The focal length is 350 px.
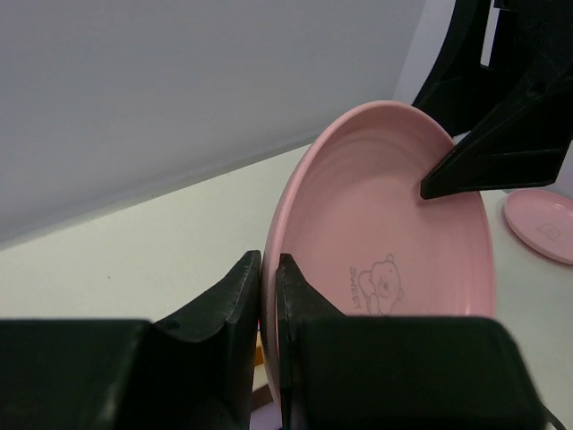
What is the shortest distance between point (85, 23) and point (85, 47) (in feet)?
0.093

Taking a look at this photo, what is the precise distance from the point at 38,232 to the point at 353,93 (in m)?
0.722

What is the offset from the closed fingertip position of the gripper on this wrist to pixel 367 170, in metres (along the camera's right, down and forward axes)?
(0.053, -0.045, 0.048)

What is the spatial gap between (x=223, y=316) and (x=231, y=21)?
58.3 cm

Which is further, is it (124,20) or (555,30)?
(124,20)

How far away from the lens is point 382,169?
0.672 feet

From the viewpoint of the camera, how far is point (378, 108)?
0.177 meters

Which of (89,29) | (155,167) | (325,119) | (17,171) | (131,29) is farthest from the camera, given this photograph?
(325,119)

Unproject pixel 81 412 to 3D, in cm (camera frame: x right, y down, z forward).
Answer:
(-1.7, 1.6, 2.9)

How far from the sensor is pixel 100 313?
473 millimetres

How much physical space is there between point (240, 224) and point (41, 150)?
318 millimetres

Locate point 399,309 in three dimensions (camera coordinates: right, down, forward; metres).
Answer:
(0.069, 0.053, 0.207)

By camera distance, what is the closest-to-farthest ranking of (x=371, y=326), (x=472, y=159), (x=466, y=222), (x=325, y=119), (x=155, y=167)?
1. (x=371, y=326)
2. (x=472, y=159)
3. (x=466, y=222)
4. (x=155, y=167)
5. (x=325, y=119)

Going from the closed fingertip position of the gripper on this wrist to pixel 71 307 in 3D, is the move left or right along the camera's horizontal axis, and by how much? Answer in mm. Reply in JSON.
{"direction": "left", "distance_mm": 284}

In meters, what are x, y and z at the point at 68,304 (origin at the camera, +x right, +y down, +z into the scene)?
(-0.296, 0.115, 0.478)

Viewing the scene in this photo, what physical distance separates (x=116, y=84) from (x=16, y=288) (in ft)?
1.062

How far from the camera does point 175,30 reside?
0.507m

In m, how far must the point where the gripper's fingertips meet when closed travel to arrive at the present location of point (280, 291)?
0.047

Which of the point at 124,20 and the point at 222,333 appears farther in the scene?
the point at 124,20

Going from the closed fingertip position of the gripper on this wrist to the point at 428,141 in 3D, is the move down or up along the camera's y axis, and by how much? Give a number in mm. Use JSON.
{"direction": "up", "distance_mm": 64}

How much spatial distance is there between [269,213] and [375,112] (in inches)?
18.52

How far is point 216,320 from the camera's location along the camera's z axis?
0.255 feet

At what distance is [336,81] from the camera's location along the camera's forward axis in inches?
31.28

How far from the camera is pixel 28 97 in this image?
45.2cm

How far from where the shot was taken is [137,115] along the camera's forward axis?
0.560 m

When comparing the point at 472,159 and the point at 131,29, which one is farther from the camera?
the point at 131,29

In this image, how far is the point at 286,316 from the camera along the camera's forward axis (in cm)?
8.3
